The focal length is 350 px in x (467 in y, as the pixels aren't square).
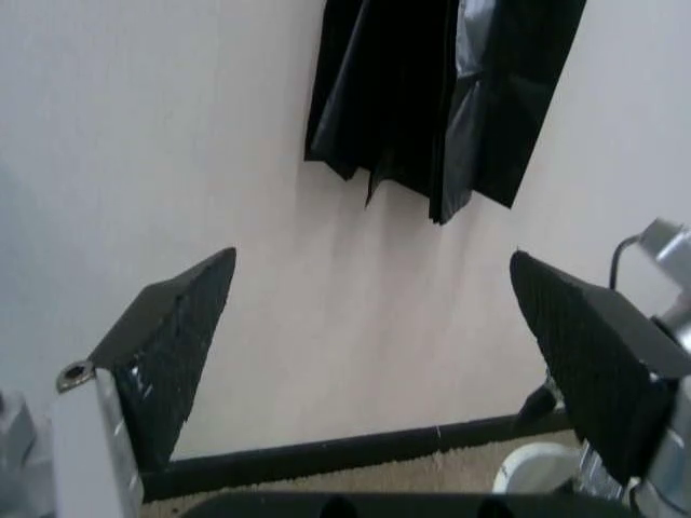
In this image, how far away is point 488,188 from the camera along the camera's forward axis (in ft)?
1.519

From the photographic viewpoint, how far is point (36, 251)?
1.115 ft

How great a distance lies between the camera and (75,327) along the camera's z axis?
0.379 m

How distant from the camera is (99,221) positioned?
1.148ft

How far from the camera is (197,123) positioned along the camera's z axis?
1.143 ft

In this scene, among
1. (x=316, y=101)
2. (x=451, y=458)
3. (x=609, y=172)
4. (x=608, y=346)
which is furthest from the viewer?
(x=451, y=458)

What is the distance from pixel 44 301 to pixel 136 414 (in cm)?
39.5

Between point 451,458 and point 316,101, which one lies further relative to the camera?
point 451,458

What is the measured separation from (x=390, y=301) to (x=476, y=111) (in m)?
0.230

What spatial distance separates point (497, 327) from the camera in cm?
64.1

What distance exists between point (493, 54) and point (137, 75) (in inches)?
14.47

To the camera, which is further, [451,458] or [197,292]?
[451,458]

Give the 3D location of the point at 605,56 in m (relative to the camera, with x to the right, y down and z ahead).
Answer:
(0.367, -0.220, 0.491)

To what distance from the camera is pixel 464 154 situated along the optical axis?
0.409 m

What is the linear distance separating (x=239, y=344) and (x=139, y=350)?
40.5cm

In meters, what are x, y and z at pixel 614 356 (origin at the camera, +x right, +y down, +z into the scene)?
(0.063, 0.016, 0.081)

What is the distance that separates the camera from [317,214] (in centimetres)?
43.2

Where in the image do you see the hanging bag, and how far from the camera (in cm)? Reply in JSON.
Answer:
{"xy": [443, 97], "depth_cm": 35.5}
